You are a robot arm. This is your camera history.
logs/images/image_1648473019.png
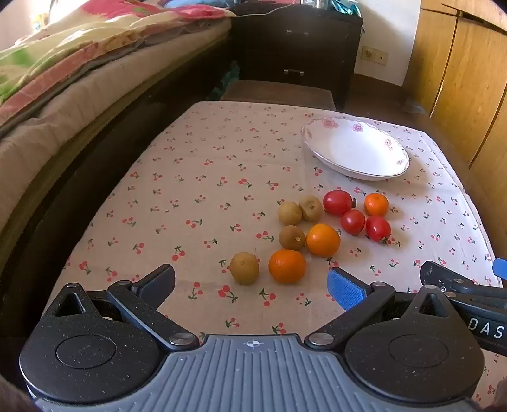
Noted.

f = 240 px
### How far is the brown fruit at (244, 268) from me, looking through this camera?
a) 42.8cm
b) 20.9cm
b

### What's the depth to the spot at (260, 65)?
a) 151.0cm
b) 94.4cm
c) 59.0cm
b

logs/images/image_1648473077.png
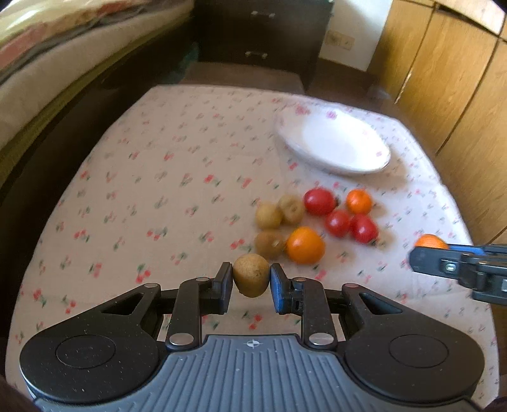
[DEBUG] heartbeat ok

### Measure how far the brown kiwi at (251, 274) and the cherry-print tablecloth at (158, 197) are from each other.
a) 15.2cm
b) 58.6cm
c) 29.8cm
a

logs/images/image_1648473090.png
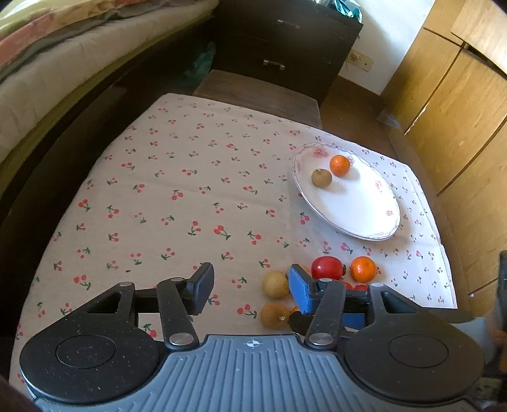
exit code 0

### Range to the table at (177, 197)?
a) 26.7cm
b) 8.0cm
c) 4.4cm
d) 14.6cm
a

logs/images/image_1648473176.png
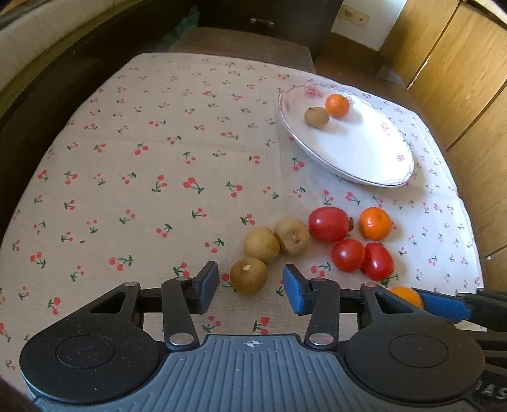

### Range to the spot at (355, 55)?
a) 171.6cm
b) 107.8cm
b

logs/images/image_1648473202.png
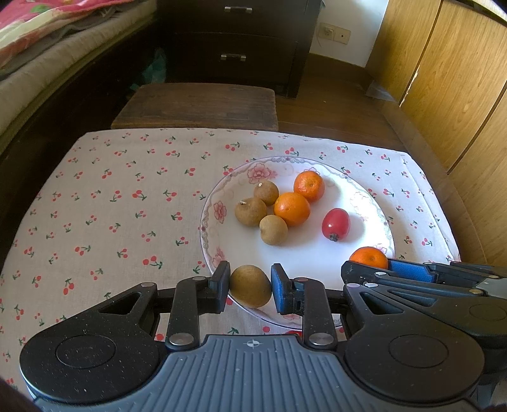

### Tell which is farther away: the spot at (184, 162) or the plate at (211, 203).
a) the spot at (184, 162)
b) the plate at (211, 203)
a

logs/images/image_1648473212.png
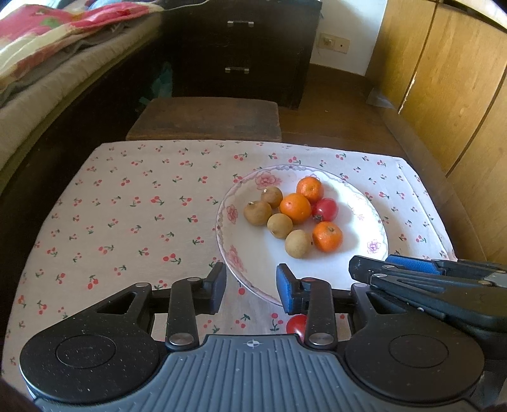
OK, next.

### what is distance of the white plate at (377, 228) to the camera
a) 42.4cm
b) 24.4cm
b

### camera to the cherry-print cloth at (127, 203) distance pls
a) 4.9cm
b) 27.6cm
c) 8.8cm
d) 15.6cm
b

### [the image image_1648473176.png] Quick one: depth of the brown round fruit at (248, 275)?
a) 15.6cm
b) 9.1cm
a

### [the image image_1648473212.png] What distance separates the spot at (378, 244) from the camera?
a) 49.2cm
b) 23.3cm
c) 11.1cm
b

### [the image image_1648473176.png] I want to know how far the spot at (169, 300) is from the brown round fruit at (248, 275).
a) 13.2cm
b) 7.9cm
b

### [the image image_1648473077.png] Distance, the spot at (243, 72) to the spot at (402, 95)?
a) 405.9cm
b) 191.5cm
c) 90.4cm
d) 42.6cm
c

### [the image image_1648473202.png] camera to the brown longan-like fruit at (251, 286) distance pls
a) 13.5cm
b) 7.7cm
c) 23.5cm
a

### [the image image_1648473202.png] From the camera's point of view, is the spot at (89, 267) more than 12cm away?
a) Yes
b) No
a

